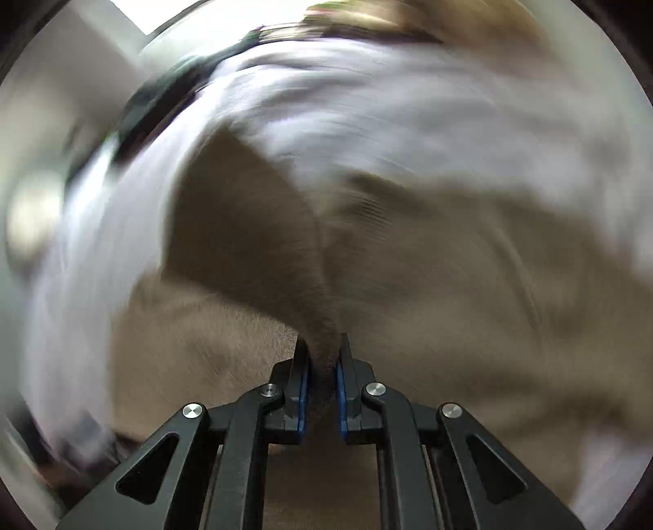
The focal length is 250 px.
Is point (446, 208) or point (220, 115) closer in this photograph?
point (446, 208)

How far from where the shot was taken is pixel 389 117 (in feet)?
0.653

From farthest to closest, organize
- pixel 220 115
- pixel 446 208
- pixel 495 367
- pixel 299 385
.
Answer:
1. pixel 220 115
2. pixel 446 208
3. pixel 495 367
4. pixel 299 385

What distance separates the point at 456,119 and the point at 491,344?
192mm

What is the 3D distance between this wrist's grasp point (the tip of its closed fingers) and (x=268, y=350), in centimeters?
6.3

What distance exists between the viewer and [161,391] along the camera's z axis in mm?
195

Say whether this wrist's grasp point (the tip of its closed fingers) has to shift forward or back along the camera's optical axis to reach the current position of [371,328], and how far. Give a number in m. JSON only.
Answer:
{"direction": "forward", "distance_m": 0.027}

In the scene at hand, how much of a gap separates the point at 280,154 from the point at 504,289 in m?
0.228

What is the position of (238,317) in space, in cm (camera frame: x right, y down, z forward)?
(-6.6, 3.3, 19.0)

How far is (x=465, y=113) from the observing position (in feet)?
0.555

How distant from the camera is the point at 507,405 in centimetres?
10.7

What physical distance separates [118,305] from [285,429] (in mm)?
324

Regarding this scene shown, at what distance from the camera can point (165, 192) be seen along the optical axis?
30.1 centimetres

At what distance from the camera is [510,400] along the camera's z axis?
10.7 centimetres

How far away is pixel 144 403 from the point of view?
19.6cm

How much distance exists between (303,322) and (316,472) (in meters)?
0.116

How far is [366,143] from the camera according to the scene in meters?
0.196

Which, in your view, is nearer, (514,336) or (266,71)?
(514,336)

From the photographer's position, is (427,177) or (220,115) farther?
(220,115)

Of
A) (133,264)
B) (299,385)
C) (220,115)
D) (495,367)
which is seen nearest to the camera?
(299,385)

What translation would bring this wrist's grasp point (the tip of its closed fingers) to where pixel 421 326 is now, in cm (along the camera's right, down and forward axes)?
(6.0, -0.5, 1.5)

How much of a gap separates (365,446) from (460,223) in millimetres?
161

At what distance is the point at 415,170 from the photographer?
17.3 centimetres

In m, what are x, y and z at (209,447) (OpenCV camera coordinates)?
(-0.036, 0.055, 0.061)

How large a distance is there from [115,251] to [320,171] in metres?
0.343

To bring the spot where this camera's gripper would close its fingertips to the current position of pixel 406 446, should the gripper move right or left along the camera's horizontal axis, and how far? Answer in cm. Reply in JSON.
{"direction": "right", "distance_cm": 2.2}

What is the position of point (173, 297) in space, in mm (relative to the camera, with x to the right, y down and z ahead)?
(-152, 23, 224)
